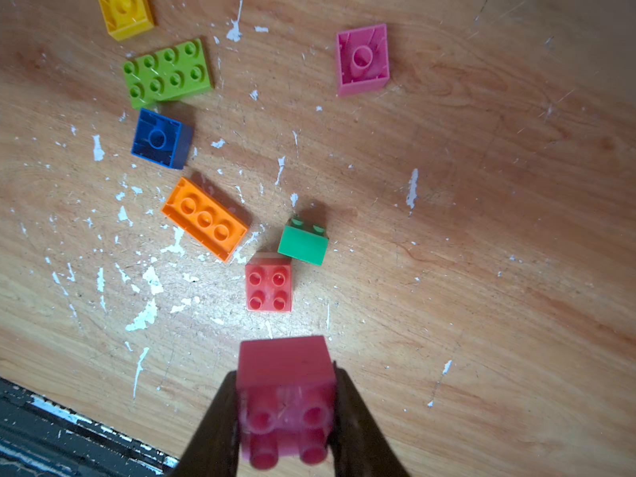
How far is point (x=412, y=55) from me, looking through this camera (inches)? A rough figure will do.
roughly 8 in
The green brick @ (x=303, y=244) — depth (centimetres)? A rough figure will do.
roughly 19 cm
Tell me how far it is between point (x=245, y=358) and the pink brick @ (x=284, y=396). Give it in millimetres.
roughly 17 mm
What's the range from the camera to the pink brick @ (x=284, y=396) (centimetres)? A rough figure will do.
roughly 8 cm
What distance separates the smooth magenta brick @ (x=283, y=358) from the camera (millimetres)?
roughly 89 mm
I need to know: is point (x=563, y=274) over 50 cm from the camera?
no
